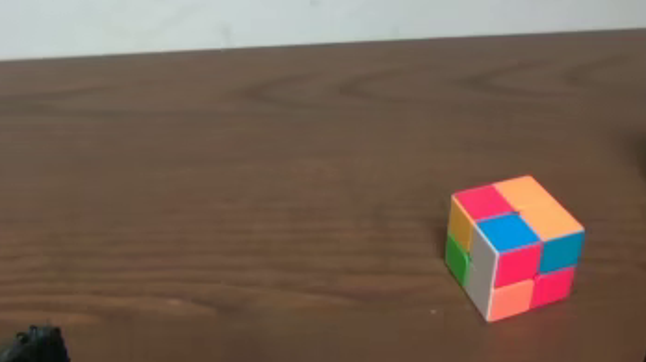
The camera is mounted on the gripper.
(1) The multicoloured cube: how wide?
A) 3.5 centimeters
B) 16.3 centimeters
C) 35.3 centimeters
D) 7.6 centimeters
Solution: D) 7.6 centimeters
